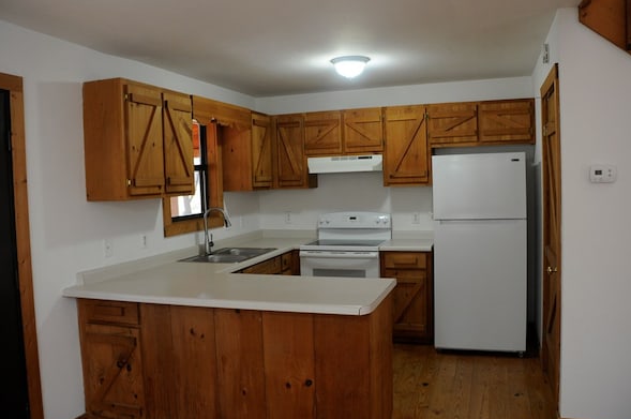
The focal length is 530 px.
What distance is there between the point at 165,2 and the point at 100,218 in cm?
152

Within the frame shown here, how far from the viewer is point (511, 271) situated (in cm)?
443

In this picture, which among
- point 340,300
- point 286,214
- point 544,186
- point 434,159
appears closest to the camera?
point 340,300

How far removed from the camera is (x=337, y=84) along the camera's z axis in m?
5.10

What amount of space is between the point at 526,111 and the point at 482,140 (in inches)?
17.5

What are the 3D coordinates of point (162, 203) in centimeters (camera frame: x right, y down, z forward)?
(-119, -5, 409)

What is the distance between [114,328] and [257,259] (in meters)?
1.37

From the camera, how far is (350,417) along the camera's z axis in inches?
106

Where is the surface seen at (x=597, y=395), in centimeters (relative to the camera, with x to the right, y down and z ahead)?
(160, 106, 303)

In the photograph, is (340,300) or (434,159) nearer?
(340,300)

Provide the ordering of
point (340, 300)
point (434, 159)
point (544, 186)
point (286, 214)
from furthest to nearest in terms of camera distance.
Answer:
1. point (286, 214)
2. point (434, 159)
3. point (544, 186)
4. point (340, 300)

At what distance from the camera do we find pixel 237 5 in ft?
9.00

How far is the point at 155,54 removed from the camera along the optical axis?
366 cm

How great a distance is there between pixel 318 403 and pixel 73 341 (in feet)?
5.25

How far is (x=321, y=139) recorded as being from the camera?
5322mm

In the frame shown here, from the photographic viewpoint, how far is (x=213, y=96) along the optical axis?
4.87 metres

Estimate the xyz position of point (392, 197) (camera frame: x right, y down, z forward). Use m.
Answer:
(0.79, -0.12, 5.46)

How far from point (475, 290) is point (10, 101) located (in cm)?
367

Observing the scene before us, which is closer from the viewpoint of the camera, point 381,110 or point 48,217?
point 48,217

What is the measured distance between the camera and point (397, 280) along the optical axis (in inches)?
190

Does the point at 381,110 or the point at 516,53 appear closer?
the point at 516,53

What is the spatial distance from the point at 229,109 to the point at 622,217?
3.06 m

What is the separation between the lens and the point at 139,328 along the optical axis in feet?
10.3
